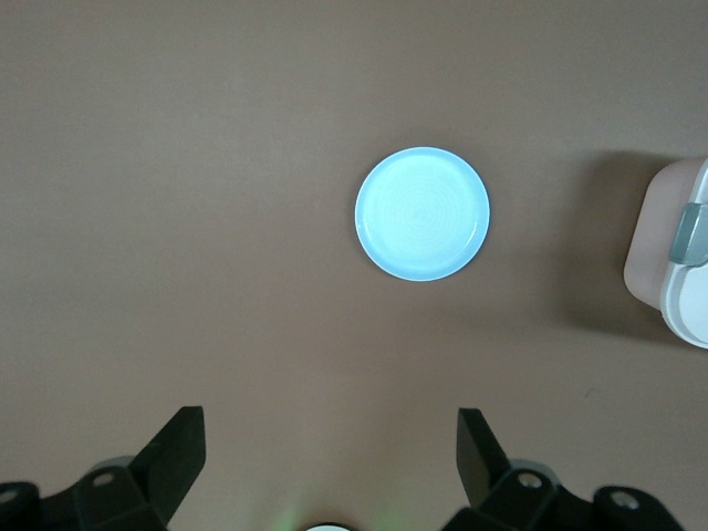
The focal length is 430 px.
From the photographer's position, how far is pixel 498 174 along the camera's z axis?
59.7 centimetres

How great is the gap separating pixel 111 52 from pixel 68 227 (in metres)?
0.265

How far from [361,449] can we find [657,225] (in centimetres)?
52.6

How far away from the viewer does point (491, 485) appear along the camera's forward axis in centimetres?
11.4

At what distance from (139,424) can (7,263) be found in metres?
0.328

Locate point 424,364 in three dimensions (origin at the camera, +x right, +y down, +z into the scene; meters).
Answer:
(0.102, 0.144, 0.653)

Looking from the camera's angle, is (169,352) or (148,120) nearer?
(148,120)

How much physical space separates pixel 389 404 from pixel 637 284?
1.268 ft

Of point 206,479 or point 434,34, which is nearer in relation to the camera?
point 434,34

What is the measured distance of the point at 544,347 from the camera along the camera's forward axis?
63.6cm

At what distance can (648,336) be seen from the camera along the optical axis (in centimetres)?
62.3

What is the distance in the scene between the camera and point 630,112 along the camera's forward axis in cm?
57.1

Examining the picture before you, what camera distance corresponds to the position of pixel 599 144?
58.1 cm

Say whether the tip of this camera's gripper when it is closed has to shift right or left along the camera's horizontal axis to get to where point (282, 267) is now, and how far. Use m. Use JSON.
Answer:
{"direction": "left", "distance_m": 0.101}

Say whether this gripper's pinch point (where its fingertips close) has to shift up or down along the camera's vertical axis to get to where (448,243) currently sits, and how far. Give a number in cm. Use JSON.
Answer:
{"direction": "up", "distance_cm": 10.0}

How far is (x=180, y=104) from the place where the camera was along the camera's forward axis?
60.9cm

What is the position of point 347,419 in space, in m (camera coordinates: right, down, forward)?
(-0.015, 0.237, 0.678)

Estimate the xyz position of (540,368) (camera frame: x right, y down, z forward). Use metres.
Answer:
(0.275, 0.149, 0.642)

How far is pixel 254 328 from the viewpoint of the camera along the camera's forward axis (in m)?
0.661

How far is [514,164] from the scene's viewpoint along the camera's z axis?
593 millimetres

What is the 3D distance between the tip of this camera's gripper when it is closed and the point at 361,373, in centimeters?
50.8

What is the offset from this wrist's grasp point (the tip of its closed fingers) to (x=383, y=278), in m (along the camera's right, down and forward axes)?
(0.048, -0.051, 0.470)

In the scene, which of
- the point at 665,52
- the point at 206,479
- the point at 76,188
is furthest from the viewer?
the point at 206,479

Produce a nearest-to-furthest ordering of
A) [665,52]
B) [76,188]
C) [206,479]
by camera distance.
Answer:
[665,52], [76,188], [206,479]

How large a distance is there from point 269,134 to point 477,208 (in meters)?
0.311

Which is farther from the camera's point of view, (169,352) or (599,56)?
(169,352)

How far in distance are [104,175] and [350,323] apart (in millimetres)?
428
